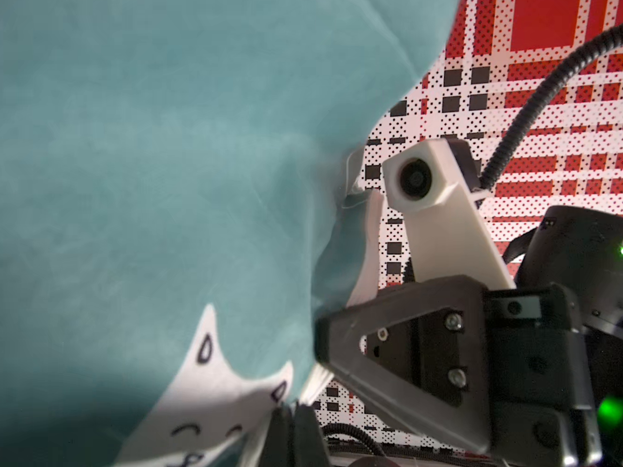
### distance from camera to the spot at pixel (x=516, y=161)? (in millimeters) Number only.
462

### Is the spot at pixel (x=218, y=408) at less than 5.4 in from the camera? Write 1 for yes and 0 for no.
1

